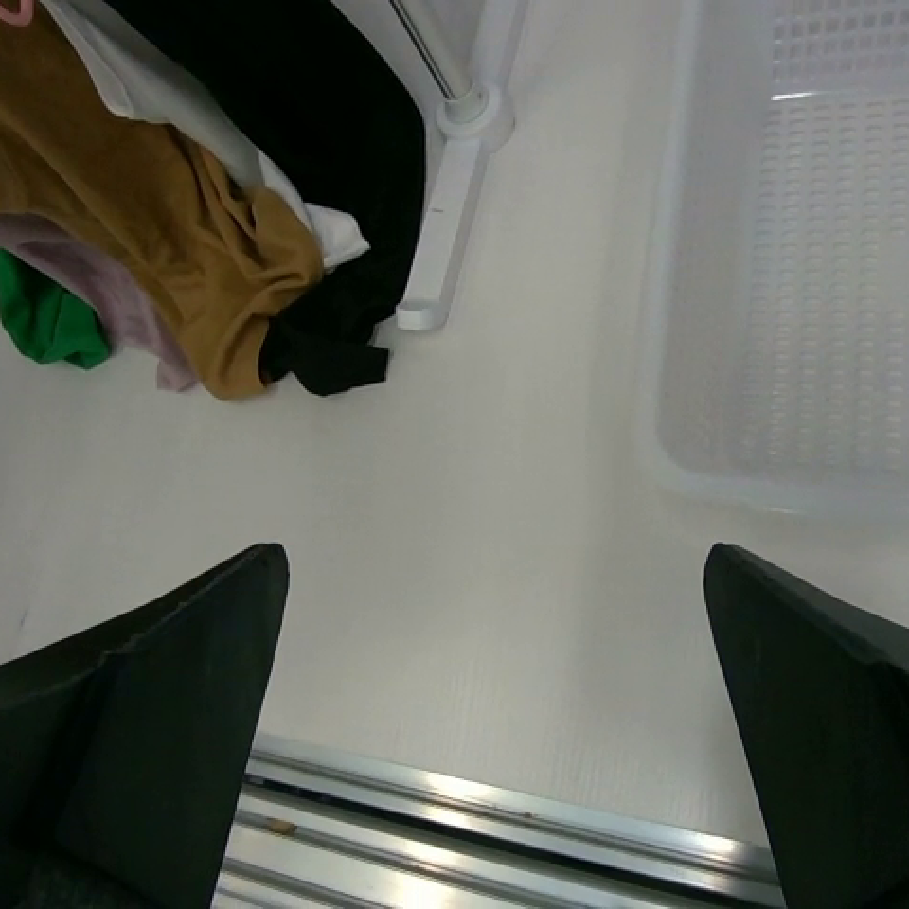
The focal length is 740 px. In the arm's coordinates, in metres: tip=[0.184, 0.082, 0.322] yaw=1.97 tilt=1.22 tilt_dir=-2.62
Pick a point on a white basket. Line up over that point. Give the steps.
White basket: at (875, 283)
Going straight down, the gripper lands at: (675, 659)
Gap right in the image ≈ 0.141 m
Gap up in the image ≈ 0.217 m
Image right, in the arm's axes = (cos(yaw), sin(yaw)) = (cos(1.97), sin(1.97)) = (-0.389, 0.921)
Image up, in the arm's axes = (-sin(yaw), cos(yaw)) = (-0.921, -0.389)
Move = gap right · image right + gap up · image up = 0.141 · (-0.389, 0.921) + 0.217 · (-0.921, -0.389) = (-0.255, 0.045) m
Goal = tip + move = (0.184, 0.082) + (-0.255, 0.045) = (-0.071, 0.127) m
Distance to move = √((-0.255)² + 0.045²) = 0.259 m
Lined up to begin with (within 0.02 m)? 0.259 ≥ 0.02, so no
